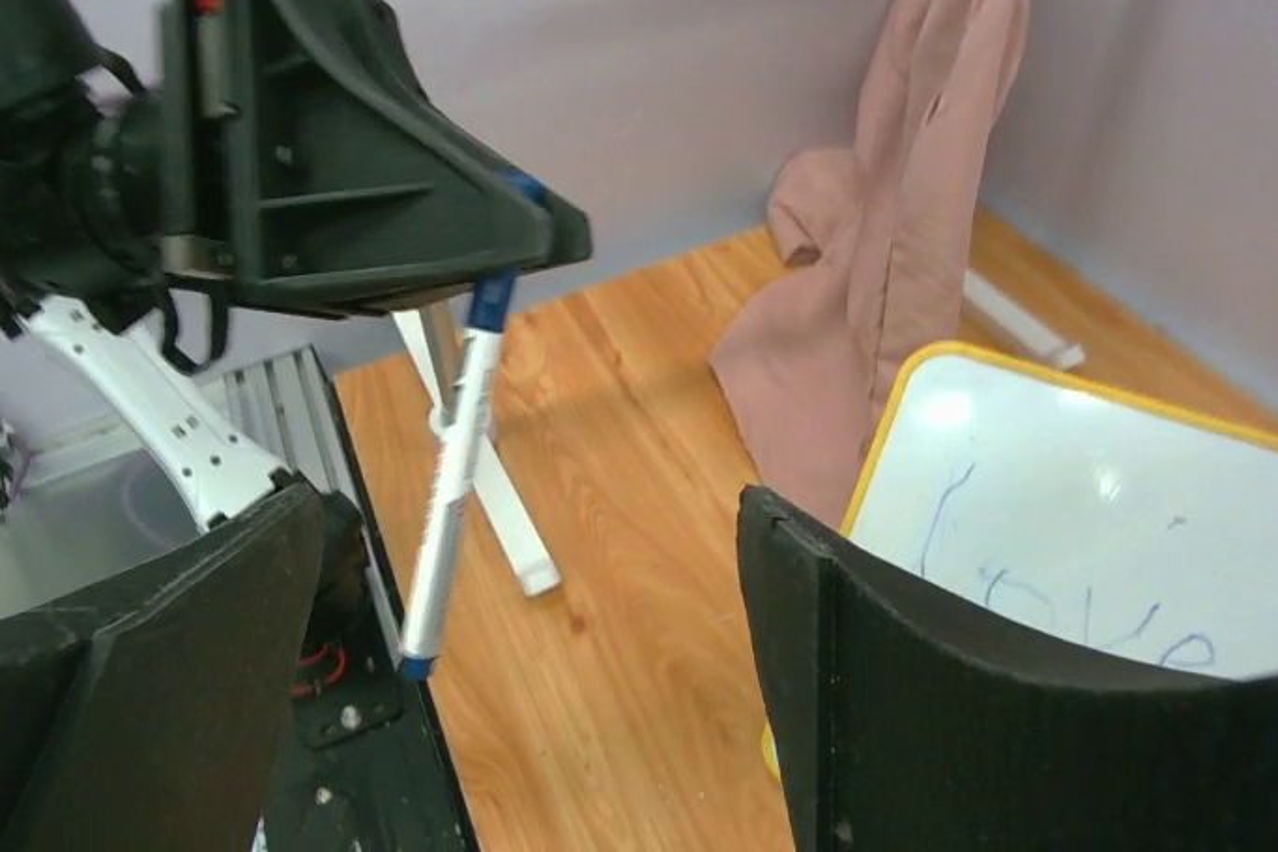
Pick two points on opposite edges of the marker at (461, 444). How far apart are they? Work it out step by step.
Actual size ≈ 11.6 cm
Edges: (413, 677), (497, 276)
Apparent size = √((497 − 413)² + (677 − 276)²) = 410 px
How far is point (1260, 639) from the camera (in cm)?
35.9
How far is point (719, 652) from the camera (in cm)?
56.5
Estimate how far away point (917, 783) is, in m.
0.073
